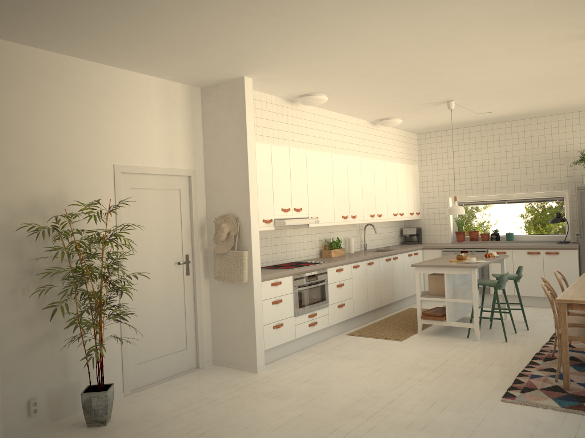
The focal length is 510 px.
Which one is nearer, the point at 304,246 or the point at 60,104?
the point at 60,104

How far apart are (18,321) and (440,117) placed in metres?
6.17

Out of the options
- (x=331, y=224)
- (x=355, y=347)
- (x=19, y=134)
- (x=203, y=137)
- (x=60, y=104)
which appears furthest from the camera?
(x=331, y=224)

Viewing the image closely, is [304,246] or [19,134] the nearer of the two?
[19,134]

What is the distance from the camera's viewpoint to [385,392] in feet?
13.9

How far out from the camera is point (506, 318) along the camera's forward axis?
6769 mm

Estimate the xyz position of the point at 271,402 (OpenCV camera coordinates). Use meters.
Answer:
(-0.17, 1.53, 4.12)

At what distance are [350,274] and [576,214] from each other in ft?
12.4

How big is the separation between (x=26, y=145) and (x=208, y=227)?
1.96 meters

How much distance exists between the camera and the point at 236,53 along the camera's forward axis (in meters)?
4.25

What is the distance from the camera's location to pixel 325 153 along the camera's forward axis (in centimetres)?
660

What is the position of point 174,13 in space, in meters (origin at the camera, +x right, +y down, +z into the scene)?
(-0.79, -1.35, 3.39)

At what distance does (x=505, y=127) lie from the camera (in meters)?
8.22

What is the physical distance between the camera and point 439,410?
3.81m

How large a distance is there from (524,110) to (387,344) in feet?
13.3

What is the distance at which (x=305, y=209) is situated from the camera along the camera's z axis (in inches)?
243

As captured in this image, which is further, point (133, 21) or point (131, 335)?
point (131, 335)

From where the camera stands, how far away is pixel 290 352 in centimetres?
554

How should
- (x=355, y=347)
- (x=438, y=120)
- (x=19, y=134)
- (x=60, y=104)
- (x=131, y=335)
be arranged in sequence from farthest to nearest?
(x=438, y=120)
(x=355, y=347)
(x=131, y=335)
(x=60, y=104)
(x=19, y=134)

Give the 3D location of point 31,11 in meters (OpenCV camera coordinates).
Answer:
(-1.67, -1.31, 3.25)

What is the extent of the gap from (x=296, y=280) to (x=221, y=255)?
3.11ft

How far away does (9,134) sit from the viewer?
373cm

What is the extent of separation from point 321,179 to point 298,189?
0.53m
